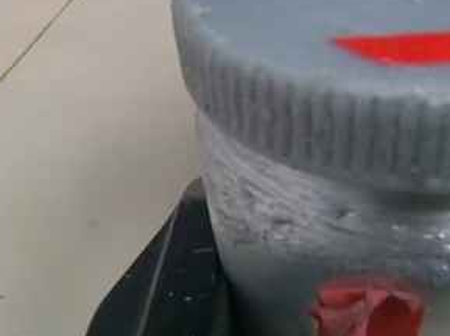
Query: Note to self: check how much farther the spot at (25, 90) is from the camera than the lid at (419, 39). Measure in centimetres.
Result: 34.2
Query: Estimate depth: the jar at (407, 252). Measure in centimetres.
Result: 5.3
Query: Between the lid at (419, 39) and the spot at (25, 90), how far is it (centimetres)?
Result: 37.0
